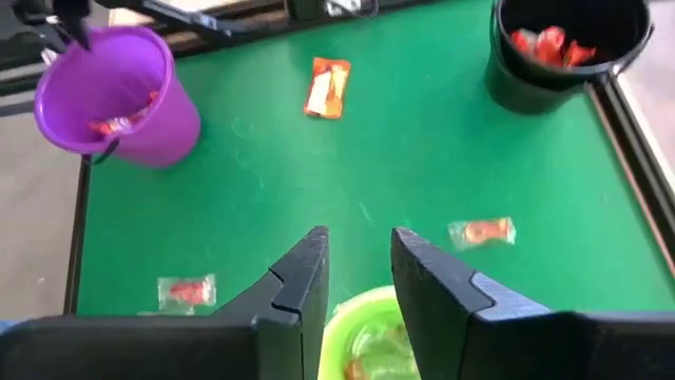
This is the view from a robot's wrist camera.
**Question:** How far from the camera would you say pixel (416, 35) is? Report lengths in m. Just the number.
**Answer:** 0.518

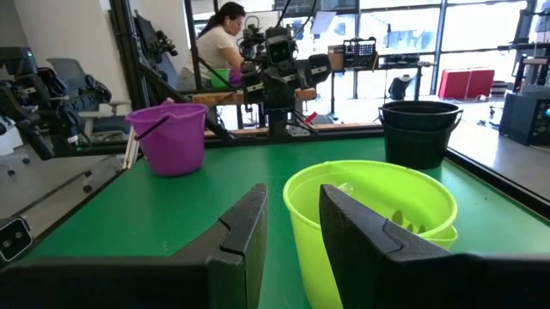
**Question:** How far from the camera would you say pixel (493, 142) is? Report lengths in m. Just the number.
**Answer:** 2.921

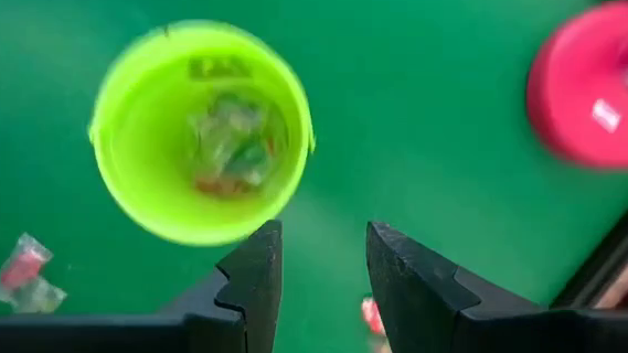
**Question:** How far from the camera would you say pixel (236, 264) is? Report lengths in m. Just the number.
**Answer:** 0.076

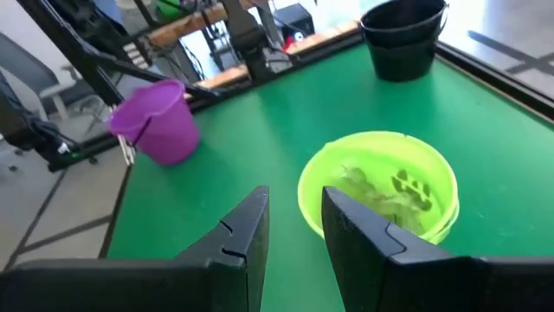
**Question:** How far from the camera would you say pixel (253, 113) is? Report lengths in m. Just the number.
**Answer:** 0.657

